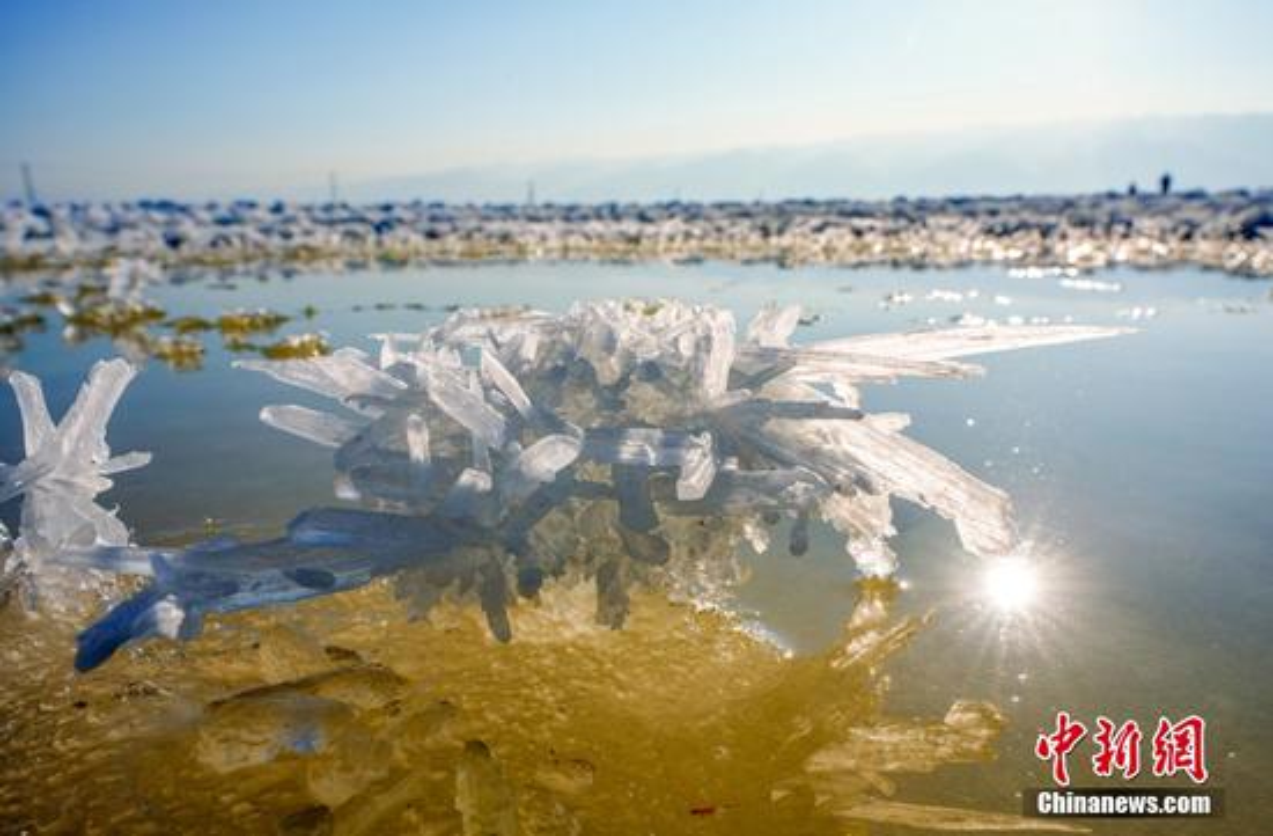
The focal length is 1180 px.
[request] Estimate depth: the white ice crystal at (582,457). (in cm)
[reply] ~28.4 centimetres
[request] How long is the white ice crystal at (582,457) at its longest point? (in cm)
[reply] ~26.3 centimetres
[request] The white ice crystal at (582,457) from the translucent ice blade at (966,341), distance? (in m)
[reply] ~0.133 metres
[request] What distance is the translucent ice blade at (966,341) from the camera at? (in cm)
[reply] ~34.9 centimetres
